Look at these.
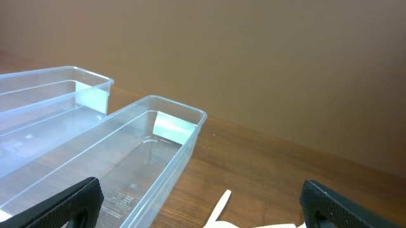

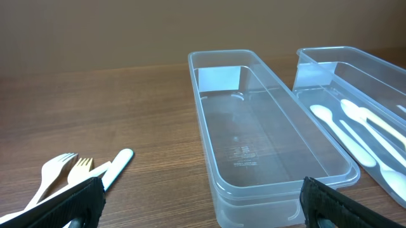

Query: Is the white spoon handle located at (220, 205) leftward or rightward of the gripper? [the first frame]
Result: Right.
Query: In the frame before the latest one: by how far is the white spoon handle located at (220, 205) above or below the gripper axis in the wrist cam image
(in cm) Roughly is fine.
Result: Down: 21 centimeters.
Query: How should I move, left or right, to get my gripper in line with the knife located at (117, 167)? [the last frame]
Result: Left.
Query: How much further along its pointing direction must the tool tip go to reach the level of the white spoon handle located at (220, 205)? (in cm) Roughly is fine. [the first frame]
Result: 17 centimeters.
